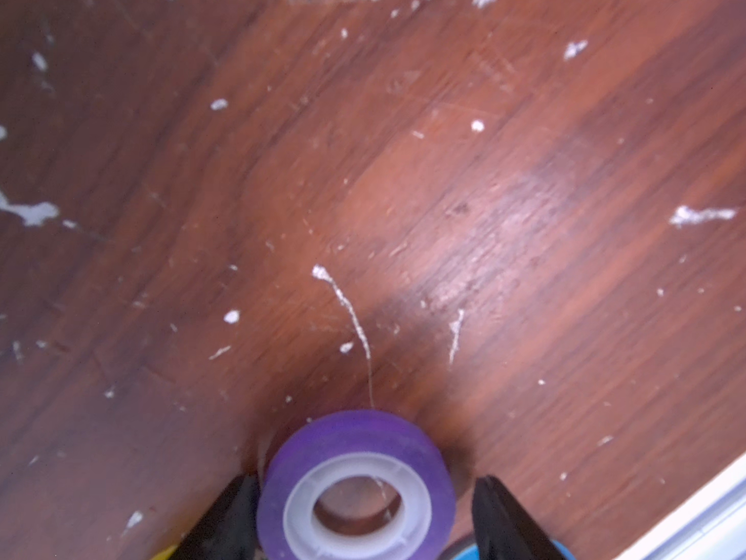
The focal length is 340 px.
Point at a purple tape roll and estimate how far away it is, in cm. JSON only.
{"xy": [366, 444], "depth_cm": 8.5}
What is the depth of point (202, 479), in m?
0.09
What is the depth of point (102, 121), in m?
0.07
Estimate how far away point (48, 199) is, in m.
0.07
